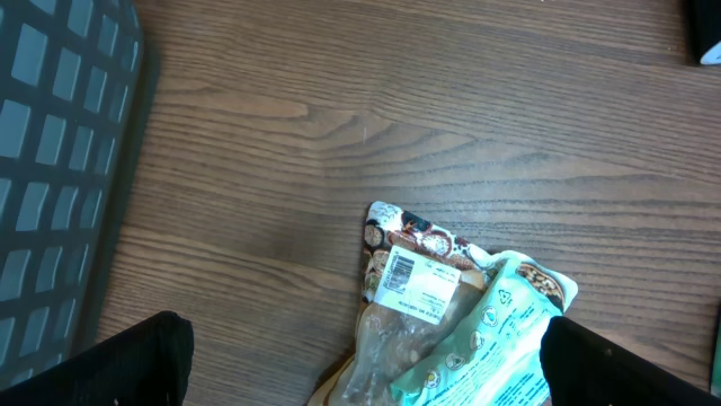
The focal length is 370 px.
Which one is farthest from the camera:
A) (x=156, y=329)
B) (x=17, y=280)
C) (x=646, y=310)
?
(x=646, y=310)

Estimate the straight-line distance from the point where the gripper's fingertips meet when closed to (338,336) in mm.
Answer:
191

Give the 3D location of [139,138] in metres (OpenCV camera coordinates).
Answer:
(-0.179, -0.053, 0.290)

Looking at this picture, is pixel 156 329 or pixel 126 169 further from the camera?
pixel 126 169

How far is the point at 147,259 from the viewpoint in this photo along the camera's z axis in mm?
285

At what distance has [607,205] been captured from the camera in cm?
27.1

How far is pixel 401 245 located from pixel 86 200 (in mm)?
203

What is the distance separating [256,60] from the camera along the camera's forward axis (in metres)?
0.292

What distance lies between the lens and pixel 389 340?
0.237 metres

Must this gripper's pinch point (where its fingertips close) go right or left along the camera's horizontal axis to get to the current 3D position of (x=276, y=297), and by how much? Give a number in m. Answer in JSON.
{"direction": "left", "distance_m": 0.065}

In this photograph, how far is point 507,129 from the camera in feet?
0.913

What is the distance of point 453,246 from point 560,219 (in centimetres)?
8.9

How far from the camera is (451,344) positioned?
0.232 m

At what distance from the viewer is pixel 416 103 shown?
0.283 meters

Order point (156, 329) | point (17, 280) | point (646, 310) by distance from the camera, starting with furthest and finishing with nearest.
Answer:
point (646, 310), point (17, 280), point (156, 329)

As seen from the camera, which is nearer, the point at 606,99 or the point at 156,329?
the point at 156,329

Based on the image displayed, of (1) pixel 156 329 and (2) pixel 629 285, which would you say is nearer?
(1) pixel 156 329

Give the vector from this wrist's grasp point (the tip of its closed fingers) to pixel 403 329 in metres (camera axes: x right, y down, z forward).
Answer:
(0.028, 0.048, 0.143)

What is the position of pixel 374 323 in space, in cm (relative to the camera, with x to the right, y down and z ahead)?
(0.8, 7.7, 23.8)

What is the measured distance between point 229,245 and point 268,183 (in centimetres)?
5.7

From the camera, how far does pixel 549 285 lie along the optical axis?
0.246m

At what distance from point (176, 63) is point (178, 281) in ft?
0.573

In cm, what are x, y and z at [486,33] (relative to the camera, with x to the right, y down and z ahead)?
(9.7, -13.4, 28.5)

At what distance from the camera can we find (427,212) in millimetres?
277

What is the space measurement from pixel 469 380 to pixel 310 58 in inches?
10.10

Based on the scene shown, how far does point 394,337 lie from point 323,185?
12.2 cm

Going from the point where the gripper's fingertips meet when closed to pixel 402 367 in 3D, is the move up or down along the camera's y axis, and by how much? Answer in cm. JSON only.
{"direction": "down", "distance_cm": 7.0}
